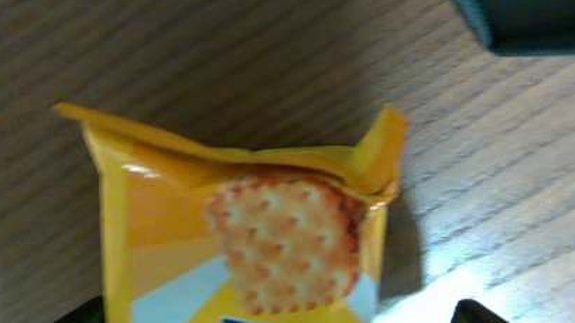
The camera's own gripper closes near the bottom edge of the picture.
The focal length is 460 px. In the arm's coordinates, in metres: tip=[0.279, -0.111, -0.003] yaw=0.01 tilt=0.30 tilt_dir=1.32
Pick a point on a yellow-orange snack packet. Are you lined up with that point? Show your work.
Yellow-orange snack packet: pixel (243, 229)
Where the gripper would land: (277, 321)
Error right in the image ~ -0.007 m
Error up in the image ~ 0.025 m
Image right, in the arm's axes = (cos(yaw), sin(yaw)) = (cos(0.01), sin(0.01)) = (1.000, 0.010)
Image up, in the arm's axes = (-sin(yaw), cos(yaw)) = (-0.010, 1.000)
Move = error right * image right + error up * image up = -0.007 * (1.000, 0.010) + 0.025 * (-0.010, 1.000) = (-0.007, 0.025) m
Goal = tip + move = (0.279, -0.111) + (-0.007, 0.025) = (0.272, -0.086) m
Length of the move = sqrt((-0.007)**2 + 0.025**2) = 0.026 m
Lined up (within 0.02 m)? 0.026 >= 0.02, so no
